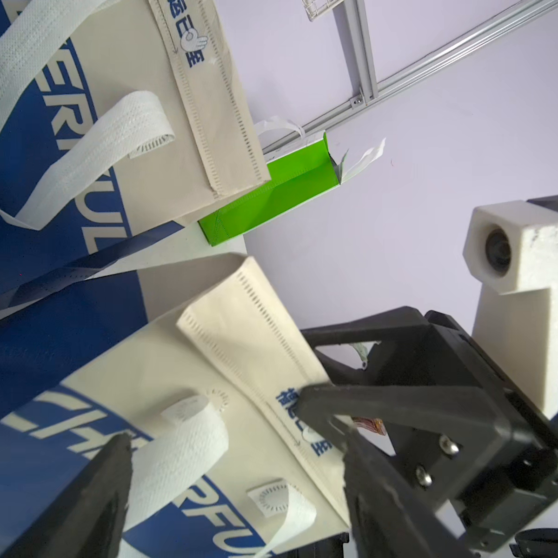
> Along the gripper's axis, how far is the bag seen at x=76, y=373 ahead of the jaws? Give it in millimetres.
Roughly 39 mm.
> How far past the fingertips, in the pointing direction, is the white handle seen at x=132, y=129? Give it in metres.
Estimated 0.118 m.
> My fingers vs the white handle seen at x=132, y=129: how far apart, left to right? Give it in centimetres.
About 5.7 cm left, I think.
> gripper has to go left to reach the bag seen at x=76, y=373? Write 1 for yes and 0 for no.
1
